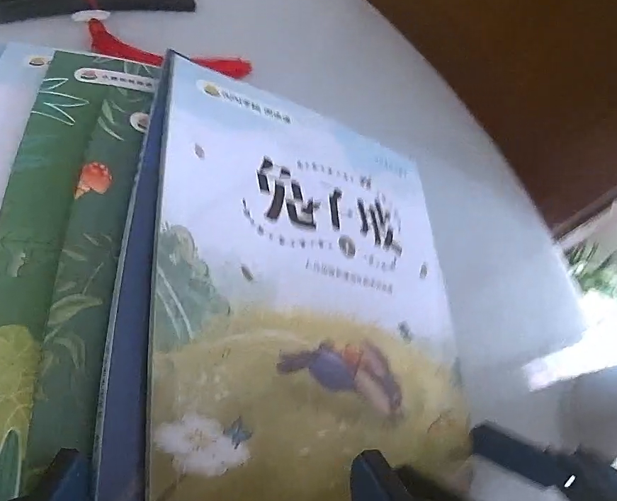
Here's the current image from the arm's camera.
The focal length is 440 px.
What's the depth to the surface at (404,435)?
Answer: About 0.174 m from the camera.
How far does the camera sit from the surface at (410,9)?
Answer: The depth is 0.439 m.
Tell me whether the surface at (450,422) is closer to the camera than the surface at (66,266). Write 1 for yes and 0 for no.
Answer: 0
